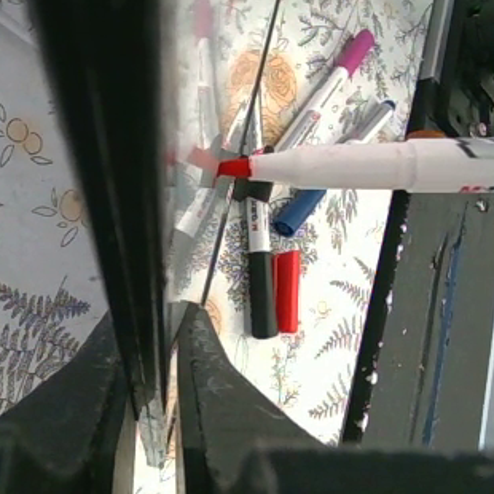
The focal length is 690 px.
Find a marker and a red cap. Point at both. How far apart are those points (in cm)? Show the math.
Marker: at (464, 164), depth ≈ 12.1 cm
Red cap: at (290, 258), depth ≈ 34.4 cm
Difference across the image ≈ 2.9 cm
Depth difference = 34.4 - 12.1 = 22.3 cm
Total distance = sqrt(difference across the image^2 + depth difference^2) = sqrt(2.9^2 + 22.3^2) = 22.5 cm
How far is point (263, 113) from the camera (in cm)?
36.1
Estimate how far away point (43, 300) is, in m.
0.263
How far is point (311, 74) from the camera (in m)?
0.394
